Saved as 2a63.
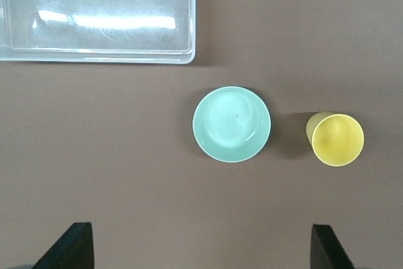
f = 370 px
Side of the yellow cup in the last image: right.
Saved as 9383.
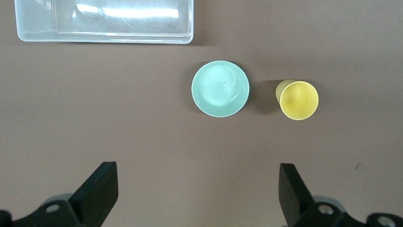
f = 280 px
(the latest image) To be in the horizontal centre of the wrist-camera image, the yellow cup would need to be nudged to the left.
